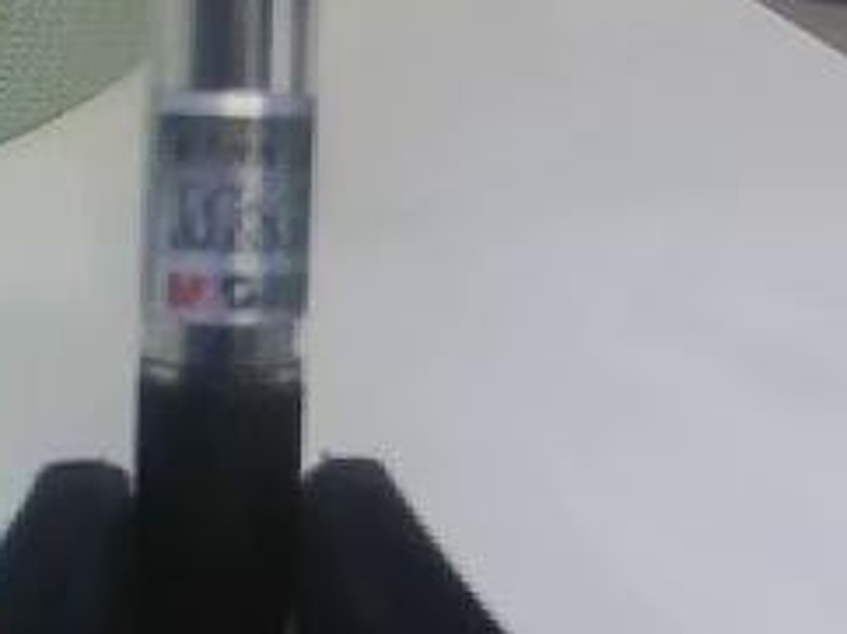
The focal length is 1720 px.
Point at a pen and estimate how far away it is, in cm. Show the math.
Position in the image: (218, 366)
Opposite edges: (133, 448), (298, 455)
Apparent span = √((298 − 133)² + (455 − 448)²) = 165 px
True span ≈ 1.0 cm
Depth = focal length × true span / apparent span = 1720 × 1.0 / 165 = 10.4 cm
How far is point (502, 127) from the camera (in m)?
0.594
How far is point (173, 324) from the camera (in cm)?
10.5
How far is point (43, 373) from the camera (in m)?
0.474
